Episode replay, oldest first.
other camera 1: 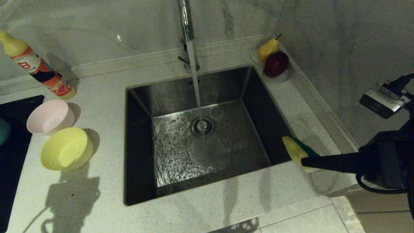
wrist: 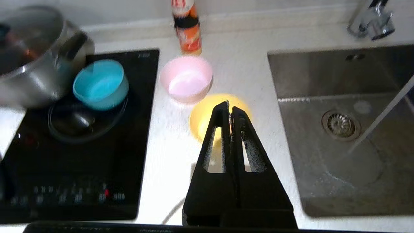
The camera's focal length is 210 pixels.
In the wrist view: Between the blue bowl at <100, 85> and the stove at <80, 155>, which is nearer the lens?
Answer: the stove
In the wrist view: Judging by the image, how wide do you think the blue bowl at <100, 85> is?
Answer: 11.7 cm
